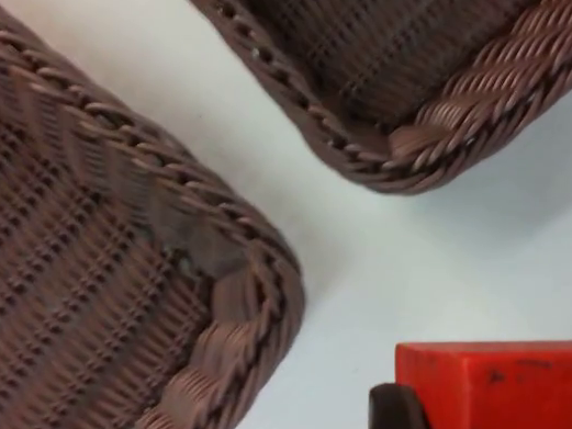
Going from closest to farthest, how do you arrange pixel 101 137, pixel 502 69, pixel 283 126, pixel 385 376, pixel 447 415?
pixel 447 415 → pixel 101 137 → pixel 502 69 → pixel 385 376 → pixel 283 126

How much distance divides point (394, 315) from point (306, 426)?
0.064 metres

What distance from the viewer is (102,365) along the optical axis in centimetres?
28.7

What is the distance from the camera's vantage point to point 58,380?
0.941 ft

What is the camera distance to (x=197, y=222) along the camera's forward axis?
0.258 metres

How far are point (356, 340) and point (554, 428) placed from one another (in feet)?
0.746

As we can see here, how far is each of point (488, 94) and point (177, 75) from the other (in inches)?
5.68

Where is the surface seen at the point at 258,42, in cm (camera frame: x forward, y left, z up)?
(25.6, 1.0, 6.5)

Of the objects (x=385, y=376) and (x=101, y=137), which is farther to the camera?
(x=385, y=376)

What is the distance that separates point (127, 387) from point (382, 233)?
0.435ft

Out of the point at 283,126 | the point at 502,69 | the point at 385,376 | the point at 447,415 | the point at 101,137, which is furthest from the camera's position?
the point at 283,126

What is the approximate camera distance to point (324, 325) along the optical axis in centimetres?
30.3

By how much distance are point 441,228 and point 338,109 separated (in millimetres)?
75

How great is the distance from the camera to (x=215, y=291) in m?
0.290

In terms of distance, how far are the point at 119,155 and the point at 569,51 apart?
6.87 inches

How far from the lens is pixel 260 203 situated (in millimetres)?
314

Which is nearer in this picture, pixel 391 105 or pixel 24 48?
pixel 24 48

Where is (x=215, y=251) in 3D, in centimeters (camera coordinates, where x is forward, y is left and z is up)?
(26.9, 2.8, -1.5)

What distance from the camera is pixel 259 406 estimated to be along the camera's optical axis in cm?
29.7

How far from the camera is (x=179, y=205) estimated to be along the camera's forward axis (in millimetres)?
257

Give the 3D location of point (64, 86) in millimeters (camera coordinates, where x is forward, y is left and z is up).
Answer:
(259, 83, 48)

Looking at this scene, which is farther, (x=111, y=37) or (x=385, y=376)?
(x=111, y=37)

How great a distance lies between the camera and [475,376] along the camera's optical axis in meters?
0.079
